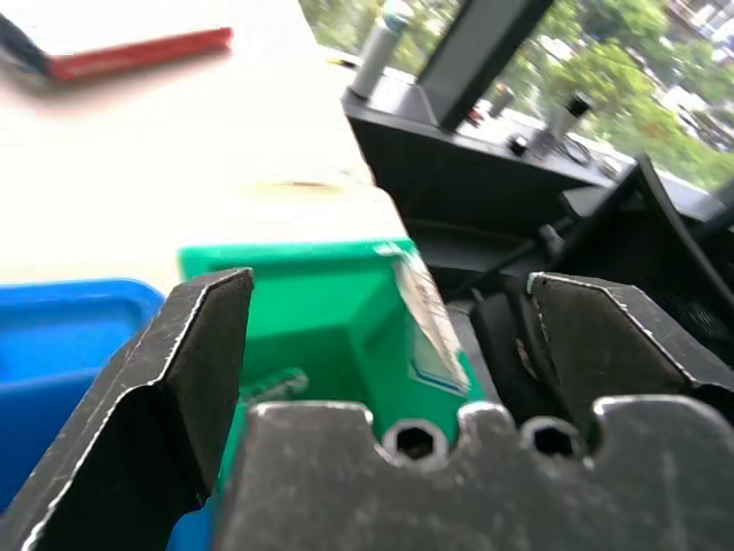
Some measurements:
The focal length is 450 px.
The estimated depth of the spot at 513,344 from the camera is 89.4 centimeters.
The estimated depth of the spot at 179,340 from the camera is 6.4 centimeters.
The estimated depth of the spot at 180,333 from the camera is 6.5 centimeters.
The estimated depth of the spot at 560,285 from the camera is 9.4 centimeters.
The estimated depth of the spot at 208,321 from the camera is 7.2 centimeters.
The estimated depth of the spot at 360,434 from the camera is 5.2 centimeters.
